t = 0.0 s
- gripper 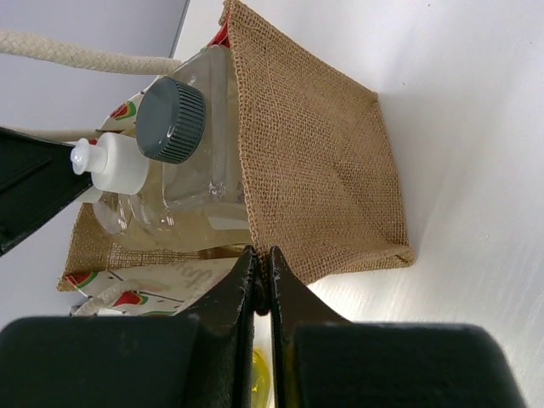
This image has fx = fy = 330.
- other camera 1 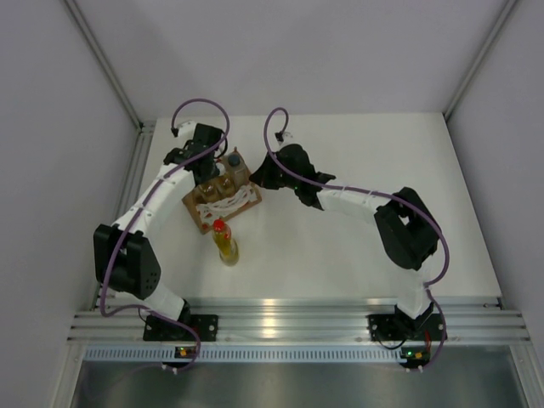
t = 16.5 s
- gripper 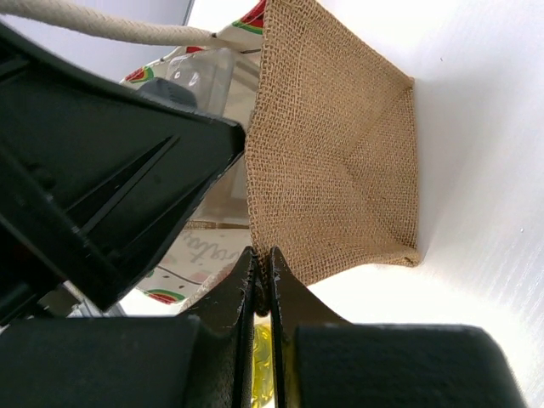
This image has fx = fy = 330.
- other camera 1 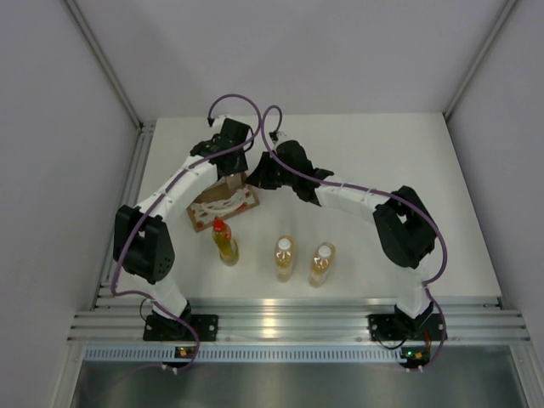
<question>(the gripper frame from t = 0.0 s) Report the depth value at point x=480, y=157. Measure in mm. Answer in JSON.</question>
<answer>{"estimate_mm": 217}</answer>
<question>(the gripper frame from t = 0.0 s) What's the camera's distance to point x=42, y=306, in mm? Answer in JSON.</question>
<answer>{"estimate_mm": 594}</answer>
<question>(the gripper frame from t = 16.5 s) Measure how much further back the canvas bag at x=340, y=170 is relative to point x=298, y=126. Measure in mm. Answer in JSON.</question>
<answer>{"estimate_mm": 34}</answer>
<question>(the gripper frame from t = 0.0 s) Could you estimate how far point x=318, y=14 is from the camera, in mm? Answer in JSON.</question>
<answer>{"estimate_mm": 317}</answer>
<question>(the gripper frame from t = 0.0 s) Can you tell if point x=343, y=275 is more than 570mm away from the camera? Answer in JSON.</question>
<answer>{"estimate": false}</answer>
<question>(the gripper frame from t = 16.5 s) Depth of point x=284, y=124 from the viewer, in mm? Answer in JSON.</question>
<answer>{"estimate_mm": 160}</answer>
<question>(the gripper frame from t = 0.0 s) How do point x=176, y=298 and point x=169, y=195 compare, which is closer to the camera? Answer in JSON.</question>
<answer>{"estimate": "point x=169, y=195"}</answer>
